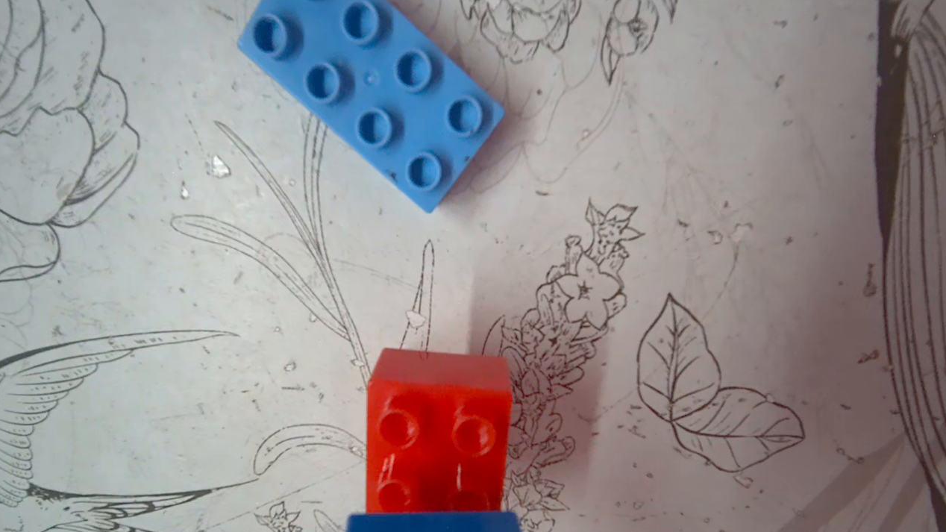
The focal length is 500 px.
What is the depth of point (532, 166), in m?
0.15
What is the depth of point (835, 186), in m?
0.14
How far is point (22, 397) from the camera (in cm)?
18.5
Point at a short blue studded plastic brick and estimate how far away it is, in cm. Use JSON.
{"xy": [329, 39], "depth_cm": 12.6}
